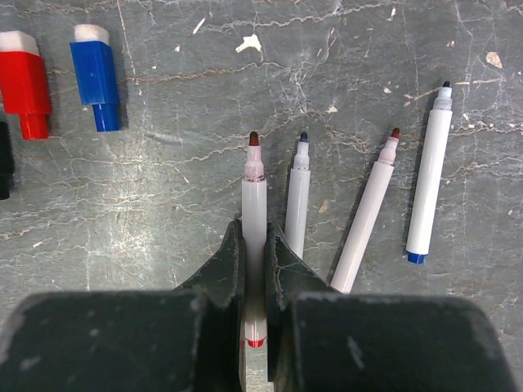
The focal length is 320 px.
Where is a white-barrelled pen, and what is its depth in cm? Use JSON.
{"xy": [300, 173], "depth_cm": 14.1}
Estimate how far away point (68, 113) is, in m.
0.138
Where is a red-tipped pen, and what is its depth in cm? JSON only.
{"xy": [253, 138], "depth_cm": 11.4}
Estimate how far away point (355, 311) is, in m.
0.033
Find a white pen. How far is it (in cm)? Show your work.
Location: (438, 126)
Edge pixels: (414, 263), (445, 82)
Size in pixels = √((445 - 414)² + (263 - 82)²) = 184 px
Actual size ≈ 8.4 cm
Distance from the camera = focal length × actual size / size in pixels = 320 × 8.4 / 184 = 14.6 cm
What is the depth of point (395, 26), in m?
0.139
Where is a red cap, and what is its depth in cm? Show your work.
Location: (24, 89)
Edge pixels: (17, 52), (32, 138)
Size in pixels = √((32 - 17)² + (138 - 52)²) = 87 px
Actual size ≈ 3.3 cm
Distance from the camera = focal length × actual size / size in pixels = 320 × 3.3 / 87 = 12.1 cm
